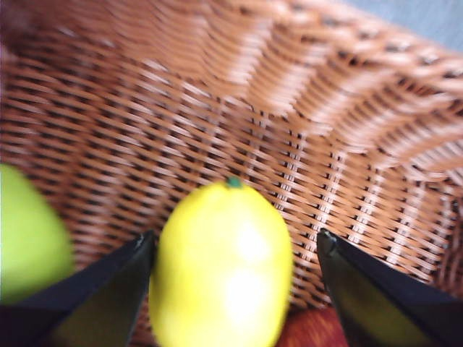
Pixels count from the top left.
<question>Project the fingertip-to-brown wicker basket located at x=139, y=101 vector onto the approach axis: how long is it?
(A) 1.9 inches (B) 0.9 inches</question>
<answer>A</answer>
<question>Please give the horizontal and the vertical move that line up the jaws with the lemon located at x=221, y=283.</question>
<answer>left: 0.2 inches, down: 0.1 inches</answer>
<question>Going by the picture from the wrist, should the gripper shift up or shift down to point at the brown wicker basket?
(A) up (B) down</question>
<answer>A</answer>
<question>Estimate the left/right move needed to align the gripper with the brown wicker basket.
(A) right: 1.9 inches (B) left: 1.9 inches</question>
<answer>B</answer>
<question>What's the distance between the gripper's fingertips and the green apple?
(A) 2.9 inches (B) 1.4 inches</question>
<answer>A</answer>
